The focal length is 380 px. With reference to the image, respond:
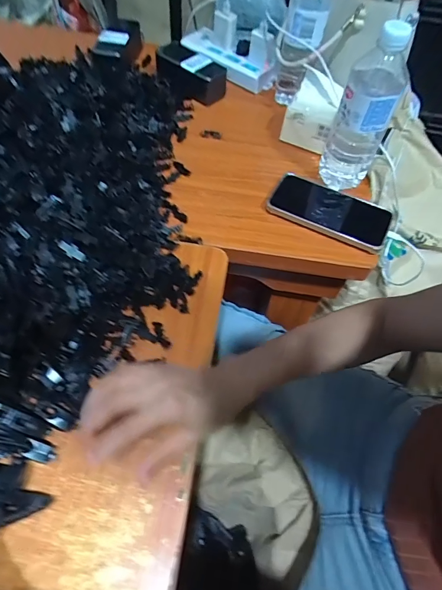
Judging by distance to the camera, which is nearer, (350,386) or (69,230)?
(69,230)

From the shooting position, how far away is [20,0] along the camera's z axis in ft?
3.136

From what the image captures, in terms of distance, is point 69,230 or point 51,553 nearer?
point 51,553

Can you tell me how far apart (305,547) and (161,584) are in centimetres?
33.5

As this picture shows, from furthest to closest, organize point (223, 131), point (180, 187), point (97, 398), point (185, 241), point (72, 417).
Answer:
point (223, 131), point (180, 187), point (185, 241), point (72, 417), point (97, 398)

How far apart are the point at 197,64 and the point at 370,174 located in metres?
0.348

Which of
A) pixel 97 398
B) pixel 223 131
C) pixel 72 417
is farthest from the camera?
pixel 223 131

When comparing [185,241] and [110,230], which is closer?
[110,230]

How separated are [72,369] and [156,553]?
18.4cm

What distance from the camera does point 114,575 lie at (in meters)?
0.315

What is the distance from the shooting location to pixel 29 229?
41.2cm

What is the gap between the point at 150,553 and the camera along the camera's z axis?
0.325m

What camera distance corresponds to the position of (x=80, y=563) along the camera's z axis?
0.319 meters

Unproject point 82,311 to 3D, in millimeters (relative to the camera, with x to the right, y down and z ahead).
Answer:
(-150, 18, 409)

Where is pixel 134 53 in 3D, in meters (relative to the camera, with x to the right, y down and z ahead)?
(-0.169, -0.471, 0.737)

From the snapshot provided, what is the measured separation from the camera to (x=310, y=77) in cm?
59.0

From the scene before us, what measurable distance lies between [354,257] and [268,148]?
0.791 feet

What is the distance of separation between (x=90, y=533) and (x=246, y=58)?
752 mm

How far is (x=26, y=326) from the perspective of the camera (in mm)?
369

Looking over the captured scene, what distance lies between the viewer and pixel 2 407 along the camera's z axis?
0.336 m

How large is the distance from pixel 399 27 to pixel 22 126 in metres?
0.486

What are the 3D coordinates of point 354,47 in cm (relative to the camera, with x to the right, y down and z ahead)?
(21.7, -40.3, 61.5)

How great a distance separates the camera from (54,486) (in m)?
0.347
